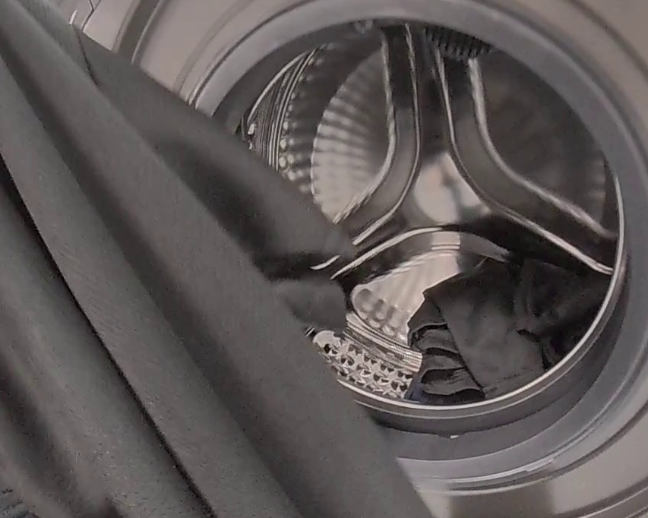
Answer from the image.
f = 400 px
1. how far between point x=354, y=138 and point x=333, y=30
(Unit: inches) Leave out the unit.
12.2
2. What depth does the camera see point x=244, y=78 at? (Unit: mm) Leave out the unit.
228
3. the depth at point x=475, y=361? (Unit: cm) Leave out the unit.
32.2
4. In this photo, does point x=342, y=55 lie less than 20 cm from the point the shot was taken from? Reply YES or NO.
NO.
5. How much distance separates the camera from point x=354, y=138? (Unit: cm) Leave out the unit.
50.6
